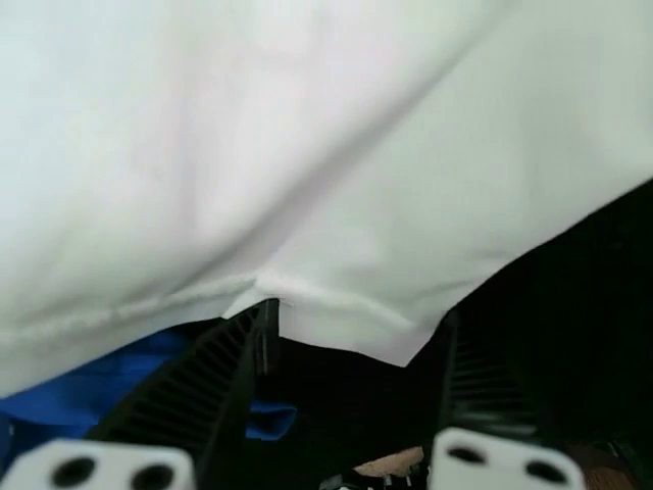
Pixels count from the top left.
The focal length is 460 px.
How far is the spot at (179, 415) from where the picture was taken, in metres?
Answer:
0.099 m
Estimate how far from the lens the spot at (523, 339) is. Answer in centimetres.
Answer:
16.1 cm
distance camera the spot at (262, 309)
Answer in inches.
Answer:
5.7 in
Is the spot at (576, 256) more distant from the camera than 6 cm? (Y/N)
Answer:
Y
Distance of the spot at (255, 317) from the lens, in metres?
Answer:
0.139 m
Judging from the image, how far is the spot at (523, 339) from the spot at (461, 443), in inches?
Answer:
3.4 in
